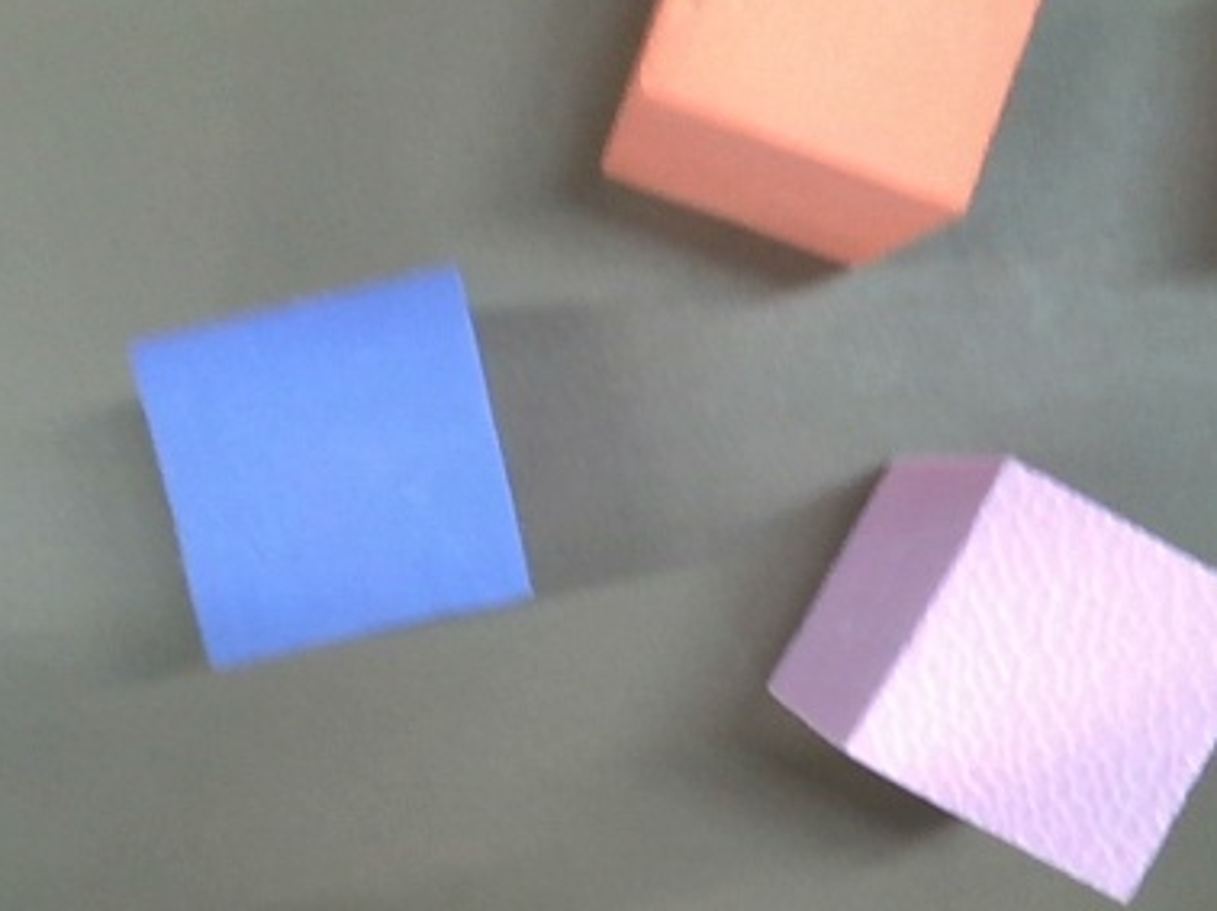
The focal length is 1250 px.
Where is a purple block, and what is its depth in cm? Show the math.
Location: (1006, 648)
Opposite edges: (842, 557), (1205, 759)
Apparent span = √((1205 - 842)² + (759 - 557)²) = 415 px
True span ≈ 8.0 cm
Distance from the camera = focal length · true span / apparent span = 1250 · 8.0 / 415 = 24.1 cm
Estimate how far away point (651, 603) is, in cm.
28.3
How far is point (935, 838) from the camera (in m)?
0.288
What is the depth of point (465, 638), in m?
0.283
